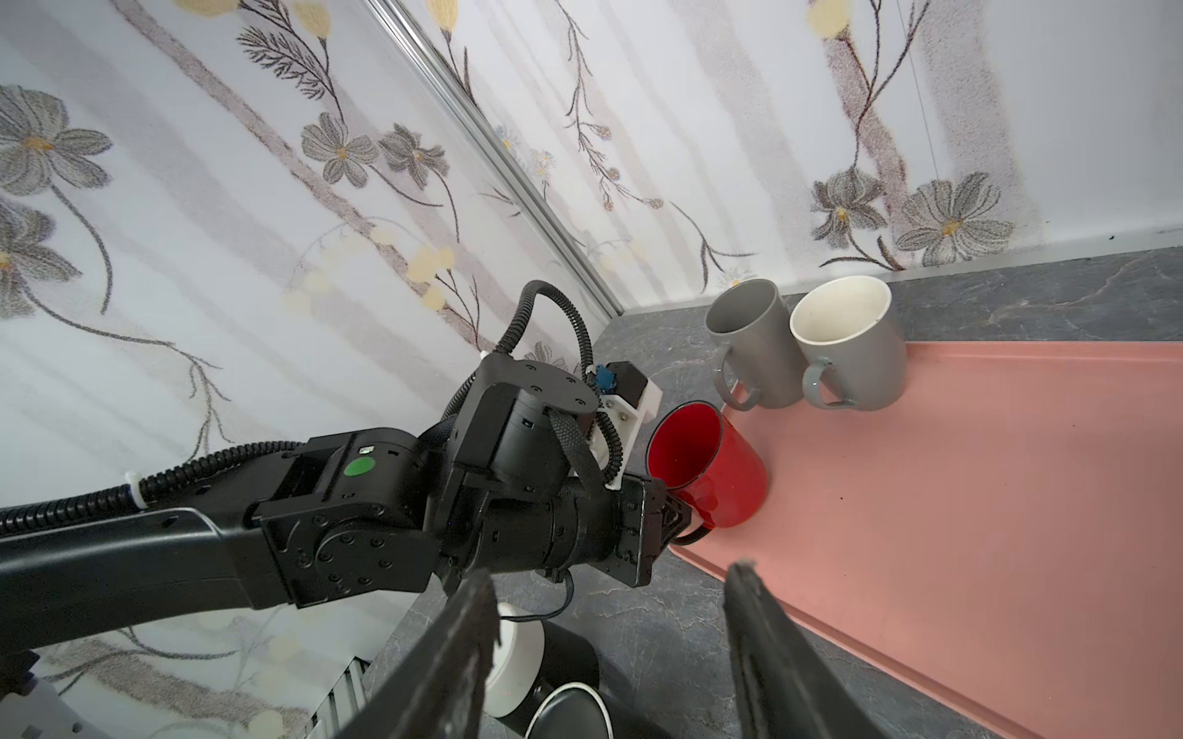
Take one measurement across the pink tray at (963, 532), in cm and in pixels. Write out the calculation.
Actual span ≈ 27.0 cm
Edges: (928, 343), (928, 693)
Span in the image = 693 - 343 = 350 px
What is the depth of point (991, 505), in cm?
29.3
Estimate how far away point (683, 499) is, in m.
0.36
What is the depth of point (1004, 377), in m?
0.34
